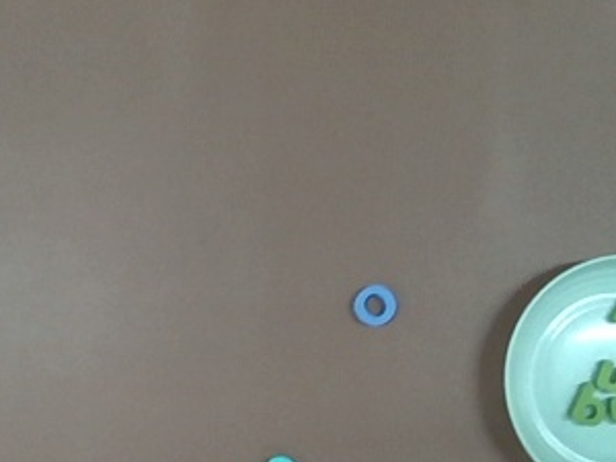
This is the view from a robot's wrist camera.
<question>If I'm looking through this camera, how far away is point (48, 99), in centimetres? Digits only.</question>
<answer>66.3</answer>
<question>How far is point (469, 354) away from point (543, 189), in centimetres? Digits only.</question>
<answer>15.0</answer>
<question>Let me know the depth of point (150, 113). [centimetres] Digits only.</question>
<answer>66.9</answer>
